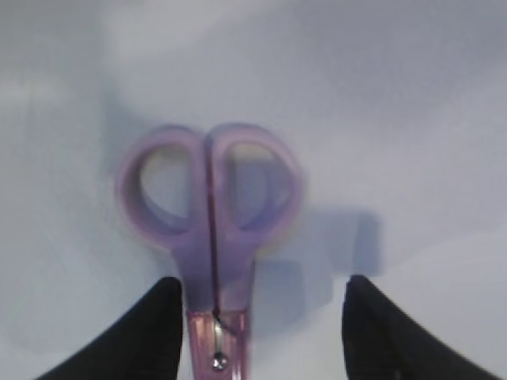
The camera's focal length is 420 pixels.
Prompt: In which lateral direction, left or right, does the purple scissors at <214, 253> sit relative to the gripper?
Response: Left

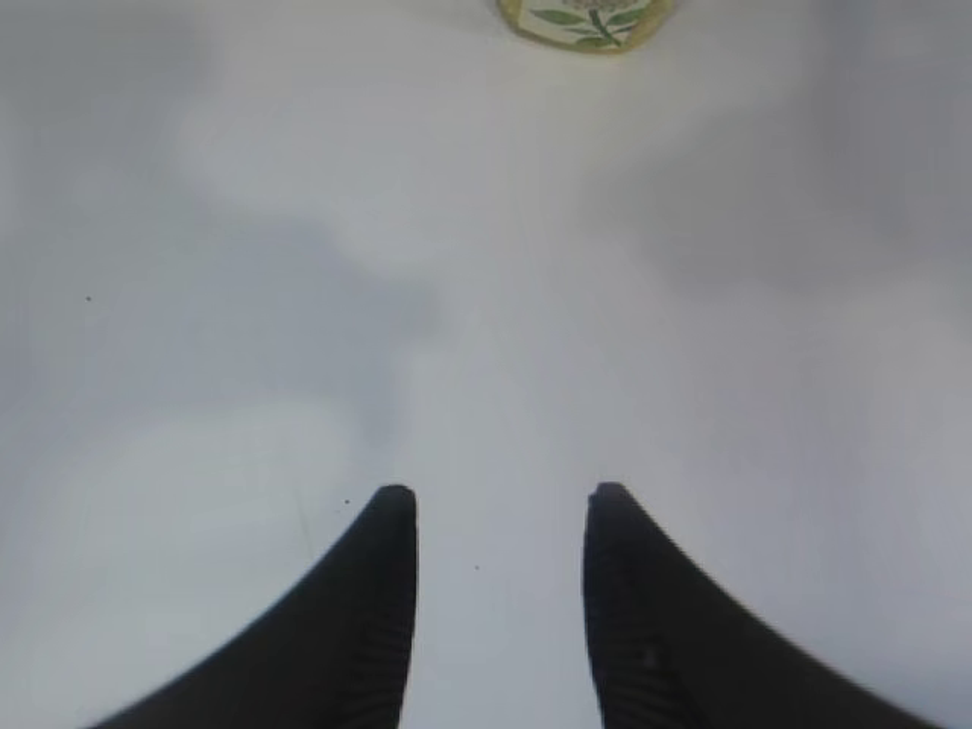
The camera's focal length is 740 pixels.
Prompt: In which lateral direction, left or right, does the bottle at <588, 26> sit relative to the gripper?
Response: Right

